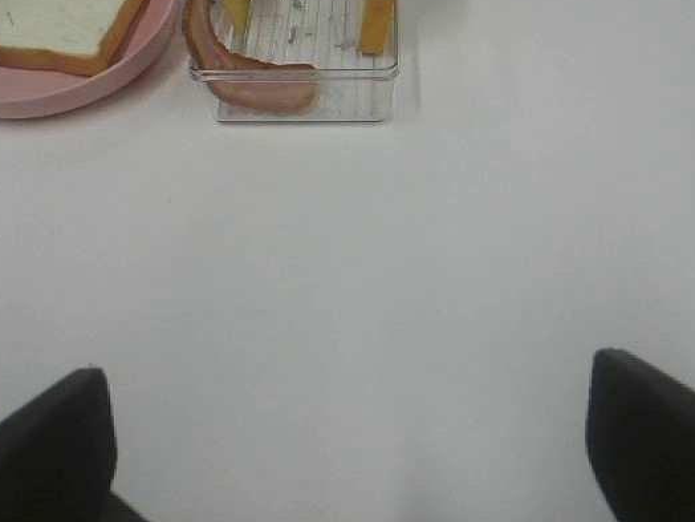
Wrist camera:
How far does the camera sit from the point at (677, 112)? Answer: 424 mm
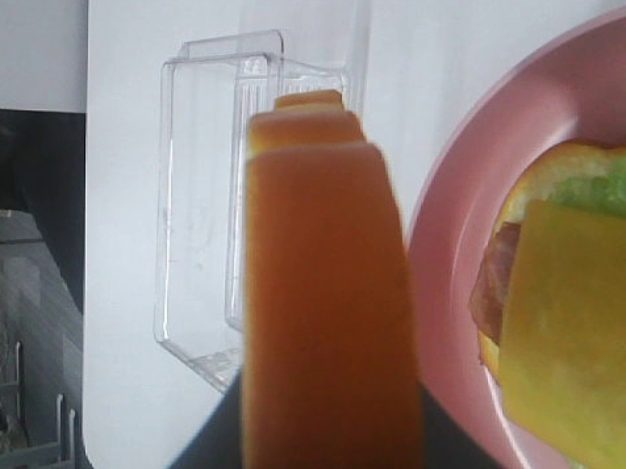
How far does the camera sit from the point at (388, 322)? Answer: 76 mm
